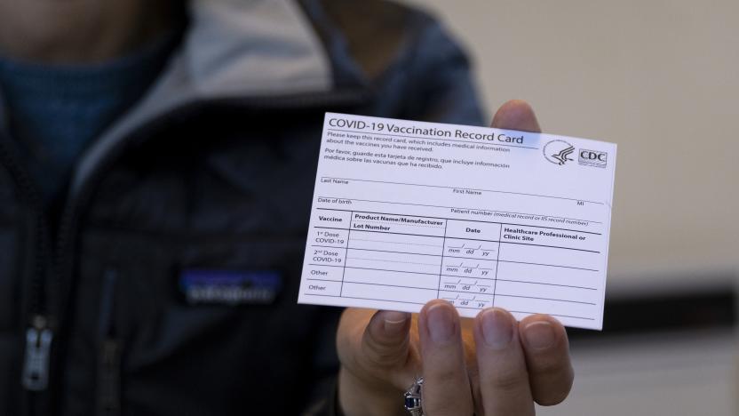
farther from lens, the blue patagonia logo patch or the covid-19 vaccination record card at x=458, y=220: The blue patagonia logo patch
viewer distance to the spot at pixel x=23, y=40: 57.7 cm
depth of the spot at pixel x=234, y=210: 55.5 cm
straight-line distance the spot at pixel x=457, y=164 to the covid-19 vaccination record card at x=458, y=220: 2.0 cm
point-to-point distance the spot at pixel x=23, y=40–the blue patagonia logo patch at x=229, y=286: 16.0 cm
